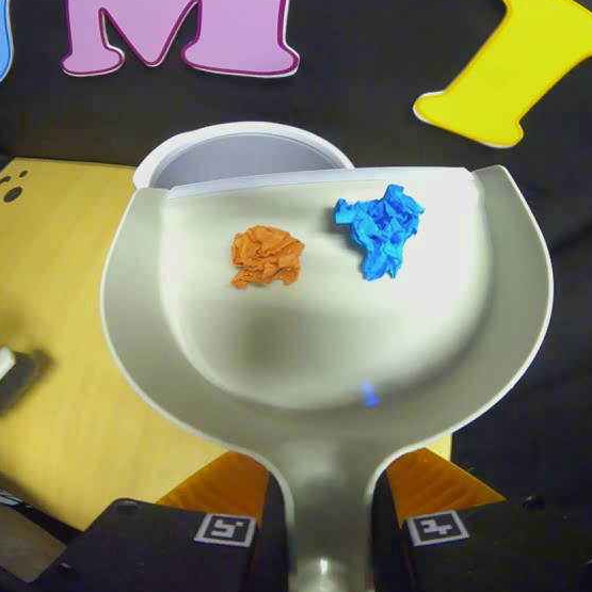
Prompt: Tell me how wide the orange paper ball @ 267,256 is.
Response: 4 cm

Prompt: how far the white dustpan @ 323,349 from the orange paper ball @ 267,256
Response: 6 cm

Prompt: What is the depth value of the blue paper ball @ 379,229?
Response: 17 cm

